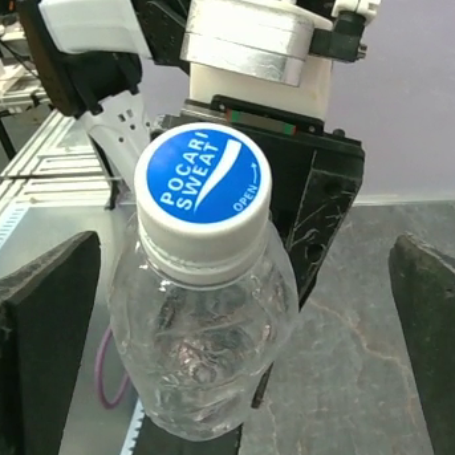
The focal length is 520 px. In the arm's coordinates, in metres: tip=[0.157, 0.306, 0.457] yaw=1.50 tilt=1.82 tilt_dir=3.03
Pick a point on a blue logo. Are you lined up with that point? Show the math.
Blue logo: pixel (204, 174)
Spot straight below the gripper: below the picture
Gap right in the picture ≈ -0.003 m
Gap up in the picture ≈ -0.020 m (as if seen from straight overhead; perspective puts the point's pixel above the landing spot)
Picture right, in the arm's axes = (cos(yaw), sin(yaw)) = (cos(1.50), sin(1.50)) = (0.071, 0.997)
Picture up, in the arm's axes = (-sin(yaw), cos(yaw)) = (-0.997, 0.071)
Move = gap right × picture right + gap up × picture up = -0.003 × (0.071, 0.997) + (-0.020) × (-0.997, 0.071) = (0.020, -0.004) m
Goal = tip + move = (0.157, 0.306) + (0.020, -0.004) = (0.177, 0.302) m
Distance to move = √(0.020² + (-0.004)²) = 0.02040 m
Lined up (within 0.02 m)? 0.02040 ≥ 0.02, so no
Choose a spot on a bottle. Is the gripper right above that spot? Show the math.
Bottle: pixel (202, 292)
Spot straight below the gripper: below the picture
Gap right in the picture ≈ -0.009 m
Gap up in the picture ≈ -0.026 m (as if seen from straight overhead; perspective puts the point's pixel above the landing spot)
Picture right, in the arm's axes = (cos(yaw), sin(yaw)) = (cos(1.50), sin(1.50)) = (0.071, 0.997)
Picture up, in the arm's axes = (-sin(yaw), cos(yaw)) = (-0.997, 0.071)
Move = gap right × picture right + gap up × picture up = -0.009 × (0.071, 0.997) + (-0.026) × (-0.997, 0.071) = (0.025, -0.011) m
Goal = tip + move = (0.157, 0.306) + (0.025, -0.011) = (0.182, 0.295) m
Distance to move = √(0.025² + (-0.011)²) = 0.027 m
Lined up (within 0.02 m)? 0.027 ≥ 0.02, so no
